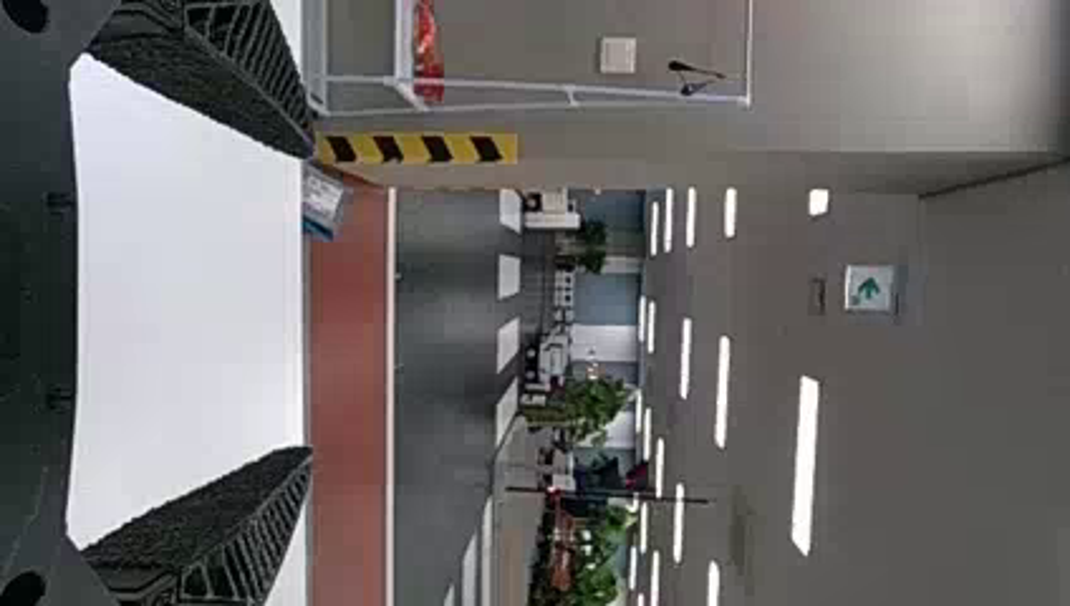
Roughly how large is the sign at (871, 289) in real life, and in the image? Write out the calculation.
Physical size ≈ 23.6 cm
Endpoints: (846, 289), (894, 289)
Apparent size = 894 - 846 = 48 px
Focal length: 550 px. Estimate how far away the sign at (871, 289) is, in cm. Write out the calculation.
Depth = focal length · physical size / apparent size = 550 · 23.6 / 48 = 270.4 cm
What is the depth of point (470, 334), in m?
5.24
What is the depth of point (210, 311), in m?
0.40
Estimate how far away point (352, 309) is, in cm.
263.7
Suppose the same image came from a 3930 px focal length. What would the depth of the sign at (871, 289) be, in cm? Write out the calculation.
Depth = focal length · physical size / apparent size = 3930 · 23.6 / 48 = 1932.2 cm
